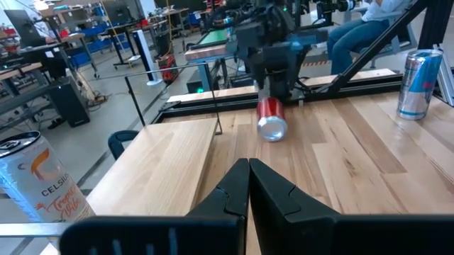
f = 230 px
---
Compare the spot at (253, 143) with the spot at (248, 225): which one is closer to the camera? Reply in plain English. When the spot at (253, 143) and the spot at (248, 225) are compared by distance to the camera, the closer is the spot at (248, 225).
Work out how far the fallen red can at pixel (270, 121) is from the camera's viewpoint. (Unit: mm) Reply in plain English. From where the picture was taken, the fallen red can at pixel (270, 121) is about 478 mm away.
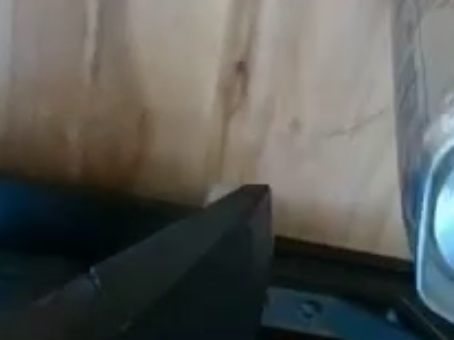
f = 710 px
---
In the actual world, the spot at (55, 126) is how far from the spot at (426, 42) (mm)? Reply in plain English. Straight-line distance, the spot at (55, 126) to the spot at (426, 42): 182 mm.
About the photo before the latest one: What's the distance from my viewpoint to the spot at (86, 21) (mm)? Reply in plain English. The picture puts the spot at (86, 21) at a depth of 4265 mm.
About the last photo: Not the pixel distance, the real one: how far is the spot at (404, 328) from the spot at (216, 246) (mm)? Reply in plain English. The spot at (216, 246) lies at a distance from the spot at (404, 328) of about 197 mm.
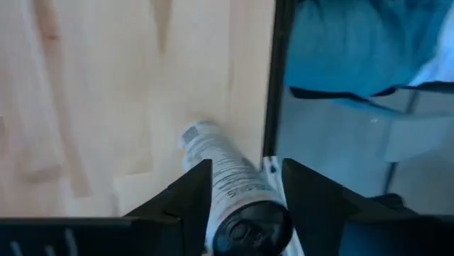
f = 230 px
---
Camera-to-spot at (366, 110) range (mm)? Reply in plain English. The distance between the lens and the spot at (366, 110) is 596 mm.
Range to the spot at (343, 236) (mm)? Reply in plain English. The distance between the lens and the spot at (343, 236) is 60 mm.
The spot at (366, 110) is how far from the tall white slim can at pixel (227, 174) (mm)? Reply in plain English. In the real scene, the tall white slim can at pixel (227, 174) and the spot at (366, 110) are separated by 575 mm, point to point.
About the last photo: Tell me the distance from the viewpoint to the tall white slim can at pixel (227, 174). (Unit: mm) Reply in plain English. From the lens, the tall white slim can at pixel (227, 174) is about 157 mm away.
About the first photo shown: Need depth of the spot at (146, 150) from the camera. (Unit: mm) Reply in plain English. The scene depth at the spot at (146, 150) is 490 mm.
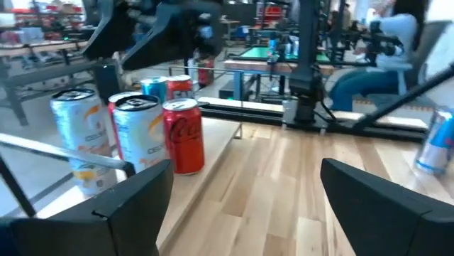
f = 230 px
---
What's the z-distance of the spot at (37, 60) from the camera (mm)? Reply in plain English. The depth of the spot at (37, 60) is 3550 mm.
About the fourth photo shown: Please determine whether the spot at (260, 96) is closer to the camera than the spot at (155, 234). no
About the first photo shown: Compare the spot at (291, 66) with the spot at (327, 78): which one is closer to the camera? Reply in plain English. Depth-wise, of the spot at (291, 66) and the spot at (327, 78), the nearer is the spot at (291, 66).
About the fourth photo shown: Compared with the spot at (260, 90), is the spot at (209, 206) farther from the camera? no
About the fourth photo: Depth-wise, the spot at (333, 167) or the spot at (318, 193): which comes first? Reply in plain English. The nearer to the camera, of the spot at (333, 167) and the spot at (318, 193), is the spot at (333, 167).
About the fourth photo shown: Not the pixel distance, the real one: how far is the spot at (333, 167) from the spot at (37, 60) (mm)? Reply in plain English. The segment joining the spot at (333, 167) and the spot at (37, 60) has a length of 4720 mm.
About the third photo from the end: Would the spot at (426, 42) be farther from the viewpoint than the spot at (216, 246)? yes
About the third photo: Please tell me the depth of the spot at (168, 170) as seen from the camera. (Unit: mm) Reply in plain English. The spot at (168, 170) lies at roughly 277 mm from the camera.
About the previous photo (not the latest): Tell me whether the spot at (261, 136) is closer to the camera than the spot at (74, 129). no
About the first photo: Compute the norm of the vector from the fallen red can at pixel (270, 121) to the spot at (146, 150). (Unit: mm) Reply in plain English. distance from the fallen red can at pixel (270, 121) to the spot at (146, 150) is roughly 270 mm
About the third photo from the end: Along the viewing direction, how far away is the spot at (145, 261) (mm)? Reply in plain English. Along the camera's viewing axis, the spot at (145, 261) is 84 mm out.
